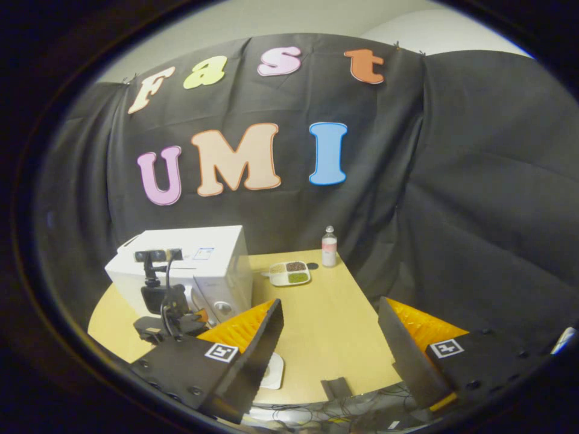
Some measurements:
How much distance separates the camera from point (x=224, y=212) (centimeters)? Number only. 83.0
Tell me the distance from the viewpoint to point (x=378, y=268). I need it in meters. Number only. 0.966
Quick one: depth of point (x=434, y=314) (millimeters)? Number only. 573
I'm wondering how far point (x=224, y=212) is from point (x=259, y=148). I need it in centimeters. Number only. 34.3
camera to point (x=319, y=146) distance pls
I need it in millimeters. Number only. 750
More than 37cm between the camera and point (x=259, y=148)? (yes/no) yes
